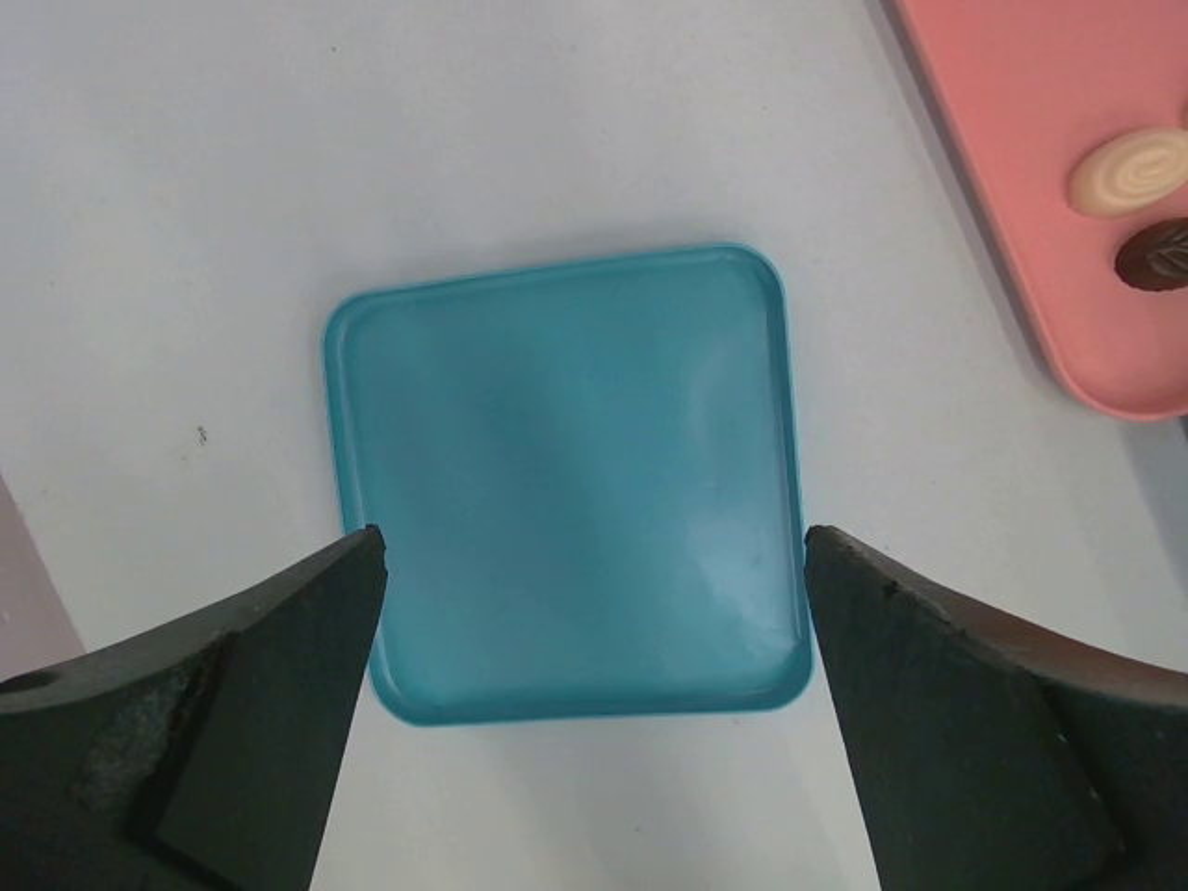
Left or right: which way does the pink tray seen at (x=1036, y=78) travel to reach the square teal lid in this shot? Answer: left
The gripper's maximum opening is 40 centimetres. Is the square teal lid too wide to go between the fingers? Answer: no
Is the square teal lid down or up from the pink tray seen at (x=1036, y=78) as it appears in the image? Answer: down
